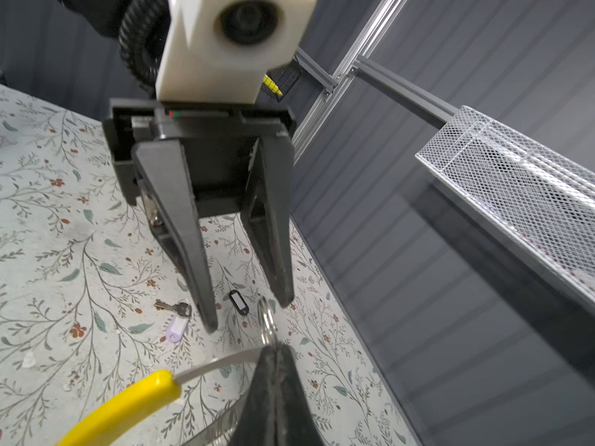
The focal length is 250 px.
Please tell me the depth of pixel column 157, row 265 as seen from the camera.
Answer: ~38.9 cm
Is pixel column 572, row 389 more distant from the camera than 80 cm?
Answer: no
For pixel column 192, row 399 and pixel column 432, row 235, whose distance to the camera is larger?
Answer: pixel column 432, row 235
